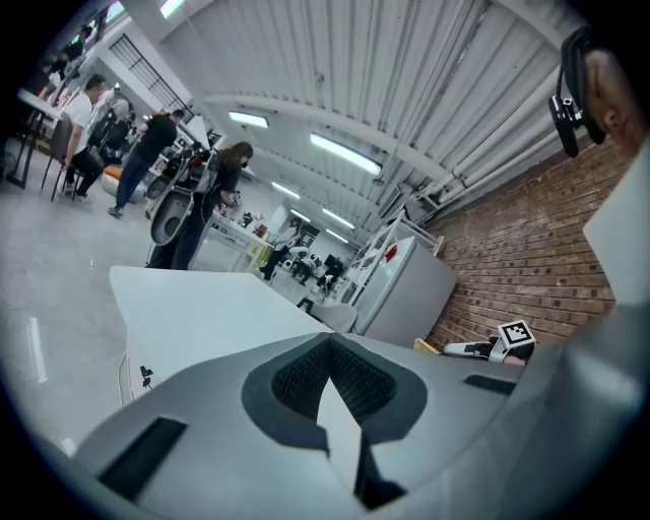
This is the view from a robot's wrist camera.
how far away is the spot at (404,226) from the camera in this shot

It's about 1717 mm away.

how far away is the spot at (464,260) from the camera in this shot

It's about 1177 mm away.

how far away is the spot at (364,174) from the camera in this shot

It's about 2874 mm away.

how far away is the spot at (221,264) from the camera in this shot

It's about 2379 mm away.

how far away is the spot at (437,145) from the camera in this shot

It's about 1433 mm away.

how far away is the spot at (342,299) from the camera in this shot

It's about 2492 mm away.

